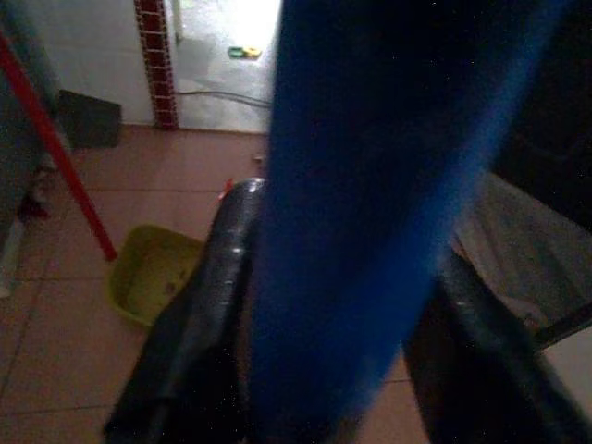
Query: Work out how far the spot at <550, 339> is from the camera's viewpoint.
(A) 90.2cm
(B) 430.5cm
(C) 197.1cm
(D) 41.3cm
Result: (A)
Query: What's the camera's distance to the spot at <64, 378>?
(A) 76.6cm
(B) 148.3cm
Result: (A)
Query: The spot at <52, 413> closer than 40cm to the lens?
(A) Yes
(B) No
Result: (B)
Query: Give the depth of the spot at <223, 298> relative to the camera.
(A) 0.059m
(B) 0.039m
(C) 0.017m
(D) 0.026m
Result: (A)
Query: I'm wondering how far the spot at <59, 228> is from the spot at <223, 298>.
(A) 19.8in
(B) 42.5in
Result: (B)
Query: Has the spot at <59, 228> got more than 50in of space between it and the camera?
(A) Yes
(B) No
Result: (B)
